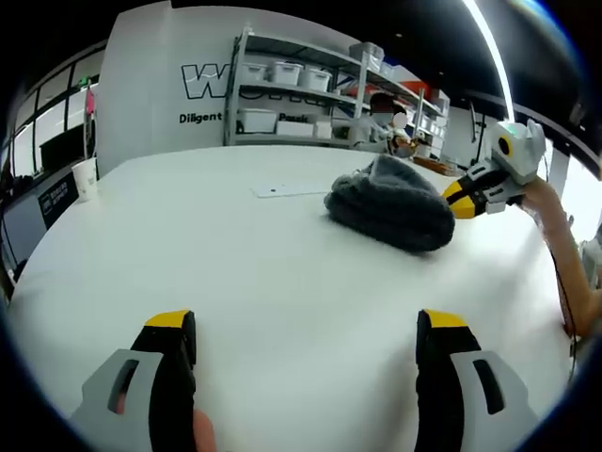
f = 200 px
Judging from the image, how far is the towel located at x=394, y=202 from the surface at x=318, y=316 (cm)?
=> 14.7cm
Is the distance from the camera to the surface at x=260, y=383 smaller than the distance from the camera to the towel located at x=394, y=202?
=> yes
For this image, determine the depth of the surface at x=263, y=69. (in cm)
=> 157.4cm
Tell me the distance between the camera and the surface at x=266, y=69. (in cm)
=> 162.1cm
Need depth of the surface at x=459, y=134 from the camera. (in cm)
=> 391.6cm
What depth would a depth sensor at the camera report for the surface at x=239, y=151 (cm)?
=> 67.7cm
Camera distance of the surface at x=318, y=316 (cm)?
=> 13.5cm
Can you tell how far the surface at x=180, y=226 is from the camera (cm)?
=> 21.2cm
